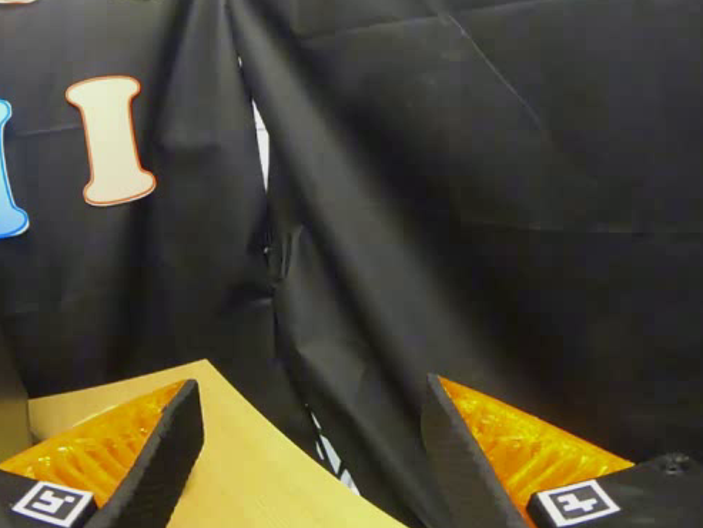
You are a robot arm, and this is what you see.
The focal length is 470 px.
Which is the far one, pixel x=137, y=79 or pixel x=494, y=199?
Pixel x=137, y=79.

Given pixel x=563, y=27 and pixel x=164, y=57, return the one farther from the camera.
Pixel x=164, y=57.

Tell me how much more distant pixel x=360, y=227 is than pixel x=514, y=333. Use cm.
13.5 cm.

